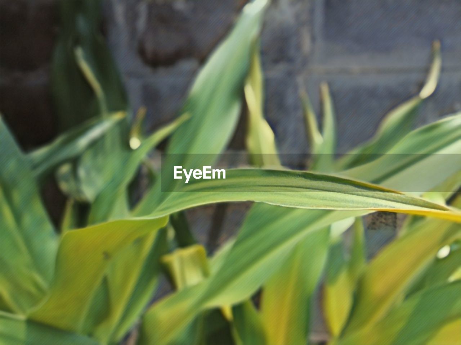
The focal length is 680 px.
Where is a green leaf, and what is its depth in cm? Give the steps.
Location: (88, 266)
Endpoints: (42, 322), (126, 219)
Apparent size = √((126 − 42)² + (322 − 219)²) = 133 px
Real size ≈ 13.0 cm
Distance = focal length × real size / apparent size = 680 × 13.0 / 133 = 66.5 cm
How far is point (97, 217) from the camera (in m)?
0.827
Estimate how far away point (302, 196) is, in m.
0.544
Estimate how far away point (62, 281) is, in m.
0.672
